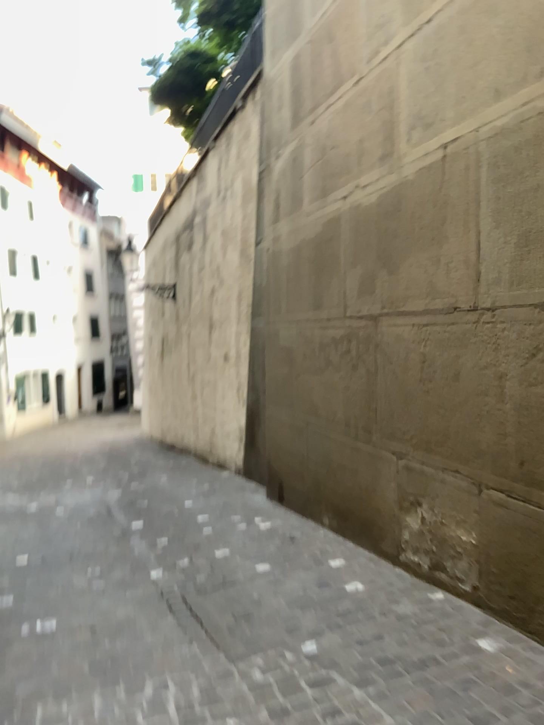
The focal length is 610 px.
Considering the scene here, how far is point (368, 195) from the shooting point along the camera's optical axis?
391cm

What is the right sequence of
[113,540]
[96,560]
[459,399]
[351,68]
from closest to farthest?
1. [459,399]
2. [351,68]
3. [96,560]
4. [113,540]

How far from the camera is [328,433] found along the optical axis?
15.6 feet

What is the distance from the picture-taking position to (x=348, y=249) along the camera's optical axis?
421 cm

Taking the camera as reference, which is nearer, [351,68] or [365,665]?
[365,665]

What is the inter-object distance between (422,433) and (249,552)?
1653 mm

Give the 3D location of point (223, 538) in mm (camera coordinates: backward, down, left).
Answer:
(-4773, 1445, 370)

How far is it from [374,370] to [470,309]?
107 cm

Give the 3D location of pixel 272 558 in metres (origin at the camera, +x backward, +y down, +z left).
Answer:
(-4.16, 1.40, -0.01)

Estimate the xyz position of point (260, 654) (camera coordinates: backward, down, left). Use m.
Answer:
(-2.79, 1.38, 0.05)

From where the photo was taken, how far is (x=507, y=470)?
283 centimetres

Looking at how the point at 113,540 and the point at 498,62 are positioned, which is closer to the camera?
the point at 498,62

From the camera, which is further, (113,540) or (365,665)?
(113,540)

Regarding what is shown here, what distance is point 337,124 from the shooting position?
170 inches

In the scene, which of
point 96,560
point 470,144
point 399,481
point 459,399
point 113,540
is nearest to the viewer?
point 470,144

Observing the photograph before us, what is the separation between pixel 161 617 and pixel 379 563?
1.41m

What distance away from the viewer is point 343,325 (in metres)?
4.37

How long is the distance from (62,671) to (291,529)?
237cm

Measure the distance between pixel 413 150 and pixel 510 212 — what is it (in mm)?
908

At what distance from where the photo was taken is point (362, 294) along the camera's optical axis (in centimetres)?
405

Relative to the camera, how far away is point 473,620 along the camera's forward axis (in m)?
2.88

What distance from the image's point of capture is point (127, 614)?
3.39 meters

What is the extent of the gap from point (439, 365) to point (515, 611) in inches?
49.1
